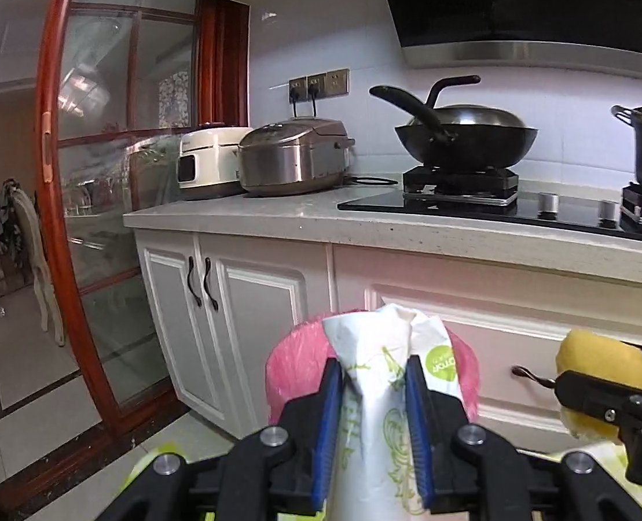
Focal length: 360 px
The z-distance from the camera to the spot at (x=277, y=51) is 1.22 m.
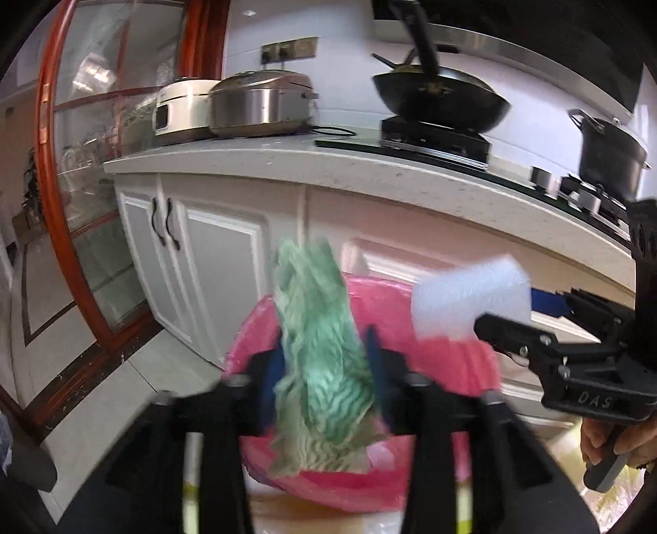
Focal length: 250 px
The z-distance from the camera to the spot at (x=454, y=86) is 0.29 m.
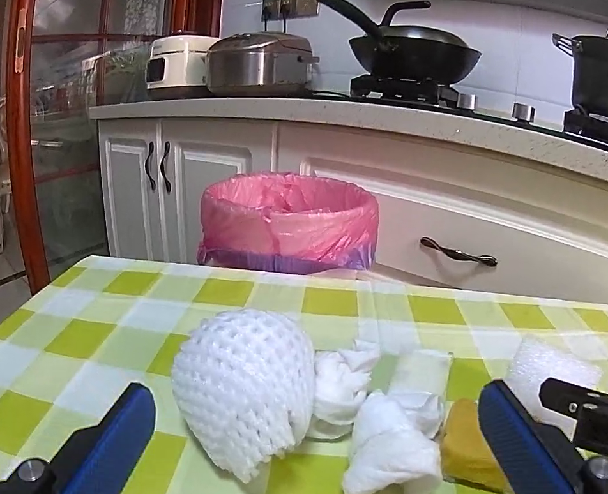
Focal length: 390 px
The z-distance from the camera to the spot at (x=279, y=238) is 0.46 m.
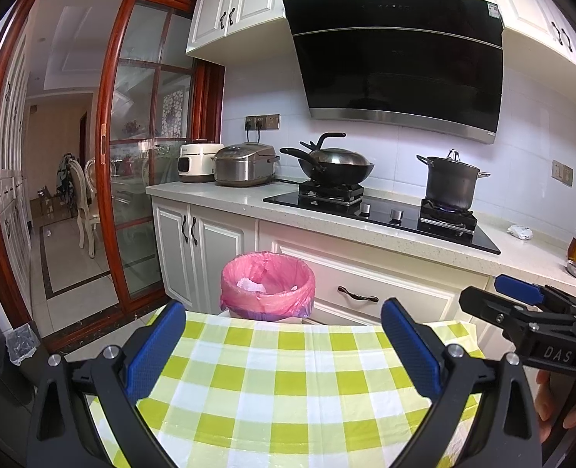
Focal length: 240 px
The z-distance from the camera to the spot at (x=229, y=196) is 0.88 m.
